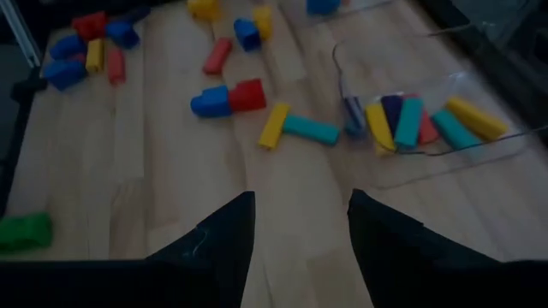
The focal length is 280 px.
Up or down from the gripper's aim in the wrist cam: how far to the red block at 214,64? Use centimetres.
Up: 3.5cm
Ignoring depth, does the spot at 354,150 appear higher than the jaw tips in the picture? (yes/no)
Yes
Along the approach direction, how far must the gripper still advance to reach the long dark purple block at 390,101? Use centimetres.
Roughly 29.4cm
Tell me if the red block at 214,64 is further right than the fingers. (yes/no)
No
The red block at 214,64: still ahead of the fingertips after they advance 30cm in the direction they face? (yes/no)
Yes
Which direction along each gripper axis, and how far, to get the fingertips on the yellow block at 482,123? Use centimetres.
Right: 25.4cm, down: 3.1cm, forward: 25.2cm
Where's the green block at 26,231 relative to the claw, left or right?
Left
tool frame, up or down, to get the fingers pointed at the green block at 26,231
Down
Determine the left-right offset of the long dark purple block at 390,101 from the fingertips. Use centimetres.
Right: 14.8cm
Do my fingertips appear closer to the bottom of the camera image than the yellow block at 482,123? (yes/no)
Yes
